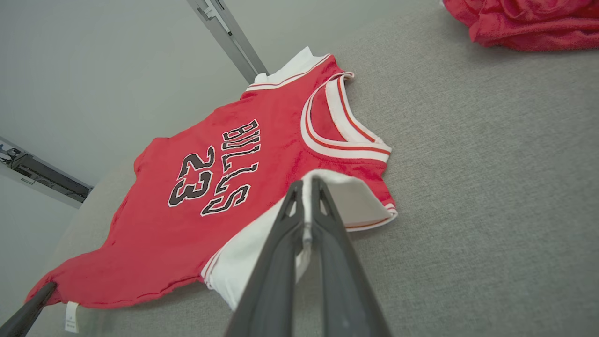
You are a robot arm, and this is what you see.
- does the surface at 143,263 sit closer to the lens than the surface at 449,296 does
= no
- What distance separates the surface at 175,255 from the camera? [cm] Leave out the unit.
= 24.3
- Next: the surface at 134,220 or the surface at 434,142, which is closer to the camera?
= surface at 434,142
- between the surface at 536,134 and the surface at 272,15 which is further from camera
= surface at 272,15
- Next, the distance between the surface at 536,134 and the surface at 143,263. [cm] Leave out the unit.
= 38.3
